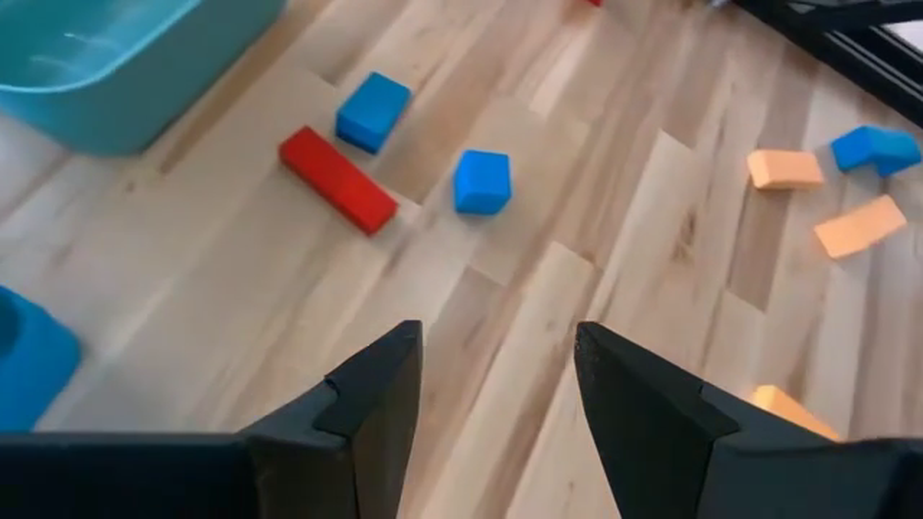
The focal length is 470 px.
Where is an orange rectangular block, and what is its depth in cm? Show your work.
Location: (857, 229)
Edge pixels: (854, 211), (869, 245)
Size in pixels = sqrt((869 - 854)^2 + (245 - 211)^2) = 37 px
Actual size ≈ 2.9 cm
Depth = focal length * actual size / size in pixels = 470 * 2.9 / 37 = 36.8 cm
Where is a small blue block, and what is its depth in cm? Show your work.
Location: (369, 113)
Edge pixels: (349, 98), (395, 125)
Size in pixels = sqrt((395 - 349)^2 + (125 - 98)^2) = 53 px
Actual size ≈ 3.3 cm
Depth = focal length * actual size / size in pixels = 470 * 3.3 / 53 = 29.3 cm
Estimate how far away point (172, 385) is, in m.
0.24
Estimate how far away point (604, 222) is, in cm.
33.8
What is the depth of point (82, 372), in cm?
22.8
